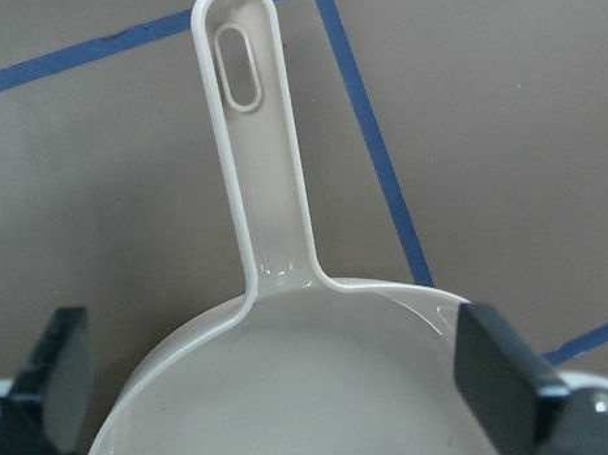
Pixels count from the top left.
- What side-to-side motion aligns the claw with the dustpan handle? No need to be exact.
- 2 millimetres to the left
